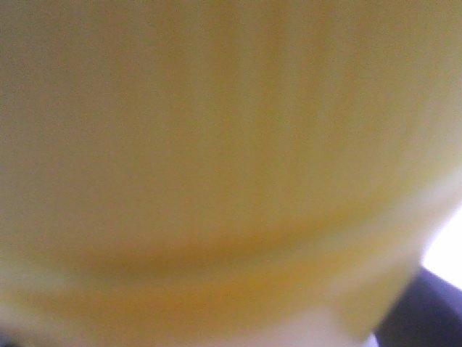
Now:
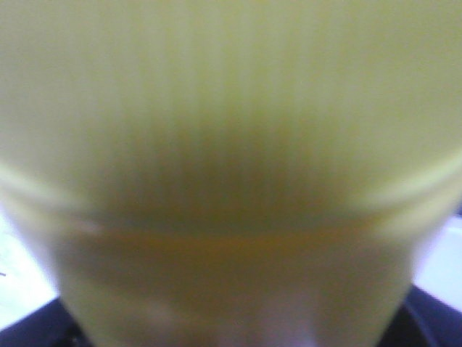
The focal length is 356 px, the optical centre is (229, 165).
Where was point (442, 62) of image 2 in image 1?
out of view
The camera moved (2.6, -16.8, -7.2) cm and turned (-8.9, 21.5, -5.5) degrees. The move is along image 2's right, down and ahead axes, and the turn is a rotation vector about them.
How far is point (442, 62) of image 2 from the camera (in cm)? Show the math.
Same point in image 1: out of view, so can't triangulate
Estimated depth ≈ 15.8 cm
